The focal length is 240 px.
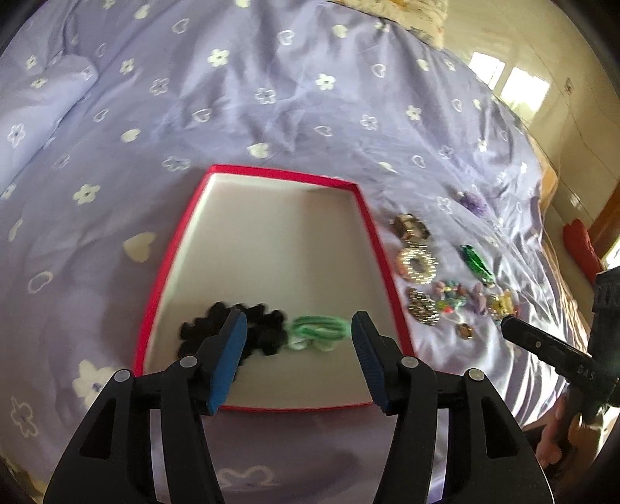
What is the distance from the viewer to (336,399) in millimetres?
161

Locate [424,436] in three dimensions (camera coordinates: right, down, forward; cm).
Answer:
(3.3, 4.7, 4.2)

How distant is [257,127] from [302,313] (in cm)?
35.5

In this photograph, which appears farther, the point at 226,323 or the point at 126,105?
the point at 126,105

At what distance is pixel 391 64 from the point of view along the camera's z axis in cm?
41.8

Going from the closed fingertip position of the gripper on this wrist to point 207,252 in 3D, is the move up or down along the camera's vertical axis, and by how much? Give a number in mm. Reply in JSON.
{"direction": "up", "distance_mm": 38}

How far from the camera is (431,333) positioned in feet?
0.723

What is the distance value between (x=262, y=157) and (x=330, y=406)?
36.4cm

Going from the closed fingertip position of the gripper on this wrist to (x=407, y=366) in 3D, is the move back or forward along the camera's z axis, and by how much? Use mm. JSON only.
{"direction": "back", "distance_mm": 60}

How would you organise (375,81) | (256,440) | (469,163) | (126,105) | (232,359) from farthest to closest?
1. (469,163)
2. (375,81)
3. (126,105)
4. (256,440)
5. (232,359)

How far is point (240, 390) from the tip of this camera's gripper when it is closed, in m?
0.080

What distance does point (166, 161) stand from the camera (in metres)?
0.294

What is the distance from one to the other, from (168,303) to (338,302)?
0.156 meters

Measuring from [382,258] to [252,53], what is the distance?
47.1 centimetres

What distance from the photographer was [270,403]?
0.494ft

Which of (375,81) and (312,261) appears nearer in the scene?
(312,261)

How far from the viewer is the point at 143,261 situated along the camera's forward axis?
20.0 centimetres

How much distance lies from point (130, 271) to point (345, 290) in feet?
0.704

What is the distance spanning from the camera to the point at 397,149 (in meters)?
0.481

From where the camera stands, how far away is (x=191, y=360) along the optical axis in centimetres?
7.5

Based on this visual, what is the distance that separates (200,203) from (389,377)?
0.879ft

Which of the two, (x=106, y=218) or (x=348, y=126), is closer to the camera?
(x=106, y=218)

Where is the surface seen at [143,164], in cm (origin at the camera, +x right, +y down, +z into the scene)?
(-22.7, -13.2, 27.9)

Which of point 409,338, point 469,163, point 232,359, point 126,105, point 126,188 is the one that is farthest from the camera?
point 469,163

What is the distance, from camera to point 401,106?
47.4 centimetres

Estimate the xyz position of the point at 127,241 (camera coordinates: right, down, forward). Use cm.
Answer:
(-18.2, -1.5, 20.7)

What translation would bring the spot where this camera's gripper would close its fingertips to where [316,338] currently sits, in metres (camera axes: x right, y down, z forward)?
(0.014, 0.031, 0.051)
